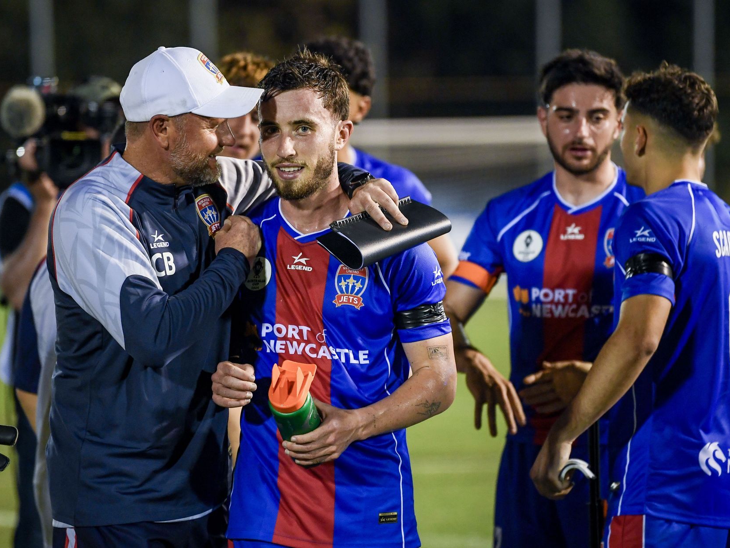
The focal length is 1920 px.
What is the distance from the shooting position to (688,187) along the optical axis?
644 centimetres

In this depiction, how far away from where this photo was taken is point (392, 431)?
574cm

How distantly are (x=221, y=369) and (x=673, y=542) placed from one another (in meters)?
1.56

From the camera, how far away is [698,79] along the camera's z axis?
6.73 m

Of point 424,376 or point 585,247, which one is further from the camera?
point 585,247

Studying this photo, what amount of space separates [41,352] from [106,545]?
1969 millimetres

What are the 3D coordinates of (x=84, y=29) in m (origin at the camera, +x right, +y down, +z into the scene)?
(-6.33, -5.53, 43.43)

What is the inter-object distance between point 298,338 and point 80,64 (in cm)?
3811

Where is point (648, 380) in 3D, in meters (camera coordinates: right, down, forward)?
(0.93, 0.35, 6.26)

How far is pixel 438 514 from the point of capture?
12639mm

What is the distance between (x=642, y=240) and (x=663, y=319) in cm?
33

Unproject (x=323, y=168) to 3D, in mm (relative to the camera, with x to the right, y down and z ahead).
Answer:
(-128, -327, 5973)

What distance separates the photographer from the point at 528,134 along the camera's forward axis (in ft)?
107

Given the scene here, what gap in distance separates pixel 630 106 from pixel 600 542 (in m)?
1.66

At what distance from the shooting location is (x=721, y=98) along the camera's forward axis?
148ft

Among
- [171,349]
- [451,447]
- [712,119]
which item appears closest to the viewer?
[171,349]

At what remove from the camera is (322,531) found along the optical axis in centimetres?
575

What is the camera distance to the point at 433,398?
5706mm

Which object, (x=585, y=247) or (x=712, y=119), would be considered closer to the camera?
(x=712, y=119)

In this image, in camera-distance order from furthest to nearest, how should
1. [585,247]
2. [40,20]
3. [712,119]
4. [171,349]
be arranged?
1. [40,20]
2. [585,247]
3. [712,119]
4. [171,349]

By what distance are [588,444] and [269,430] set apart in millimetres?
2200

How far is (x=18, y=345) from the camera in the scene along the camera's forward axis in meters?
8.33
